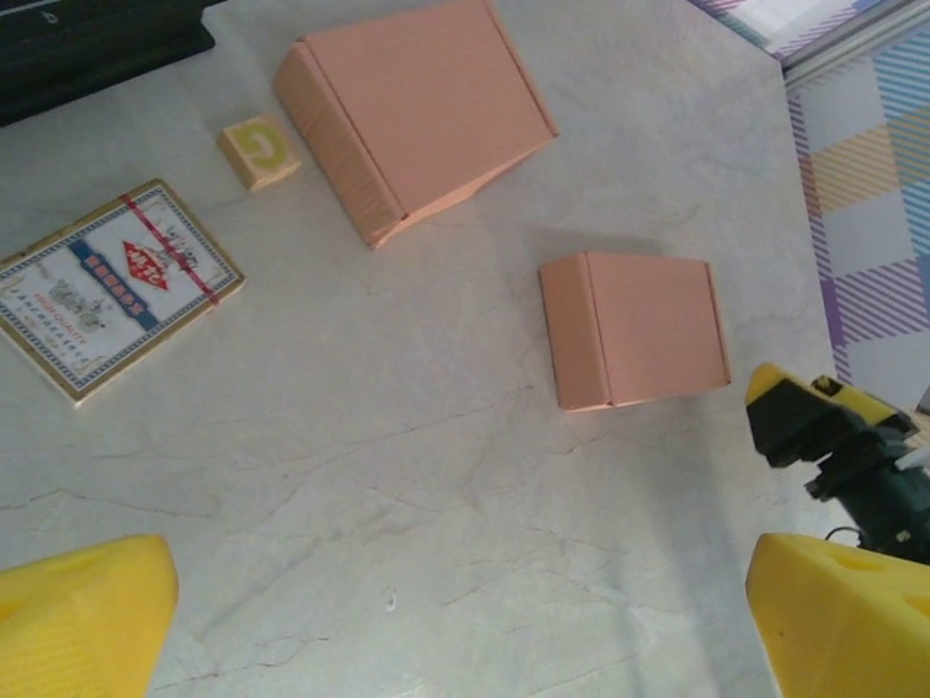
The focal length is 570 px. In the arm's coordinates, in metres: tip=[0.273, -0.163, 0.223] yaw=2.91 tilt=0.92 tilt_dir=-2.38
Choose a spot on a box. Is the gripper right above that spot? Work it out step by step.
Box: pixel (414, 105)
Going straight down, the gripper lands at: (188, 533)
Error right in the image ≈ 0.080 m
Error up in the image ≈ 0.224 m
Image right, in the arm's axes = (cos(yaw), sin(yaw)) = (cos(2.91), sin(2.91)) = (-0.973, 0.230)
Image up, in the arm's axes = (-sin(yaw), cos(yaw)) = (-0.230, -0.973)
Move = error right * image right + error up * image up = 0.080 * (-0.973, 0.230) + 0.224 * (-0.230, -0.973) = (-0.129, -0.200) m
Goal = tip + move = (0.273, -0.163) + (-0.129, -0.200) = (0.144, -0.363) m
Distance to move = sqrt((-0.129)^2 + (-0.200)^2) = 0.238 m
Lined up (within 0.02 m)? 0.238 >= 0.02, so no
